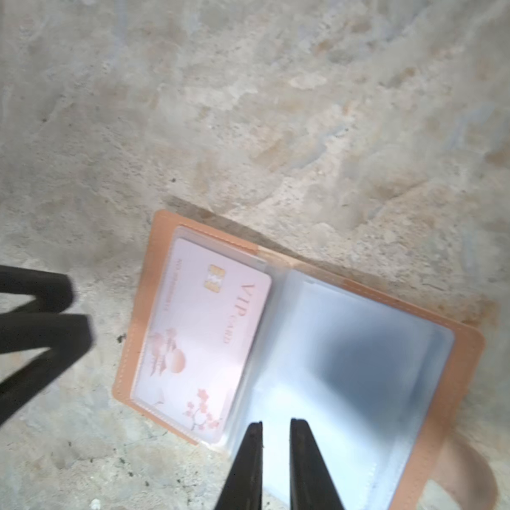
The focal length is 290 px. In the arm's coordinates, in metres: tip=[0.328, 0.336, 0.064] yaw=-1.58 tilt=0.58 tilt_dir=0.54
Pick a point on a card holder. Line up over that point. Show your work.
Card holder: at (143, 309)
Going straight down, the gripper lands at: (305, 388)
Gap right in the picture ≈ -0.096 m
Gap up in the picture ≈ 0.034 m
Picture right, in the arm's axes = (cos(yaw), sin(yaw)) = (cos(-1.58), sin(-1.58)) = (-0.009, -1.000)
Picture up, in the arm's axes = (-sin(yaw), cos(yaw)) = (1.000, -0.009)
Move = gap right * picture right + gap up * picture up = -0.096 * (-0.009, -1.000) + 0.034 * (1.000, -0.009) = (0.035, 0.096) m
Target = tip + move = (0.328, 0.336) + (0.035, 0.096) = (0.363, 0.432) m
Distance to move = sqrt(0.035^2 + 0.096^2) = 0.102 m
Lined up to begin with (within 0.02 m)? 0.102 >= 0.02, so no
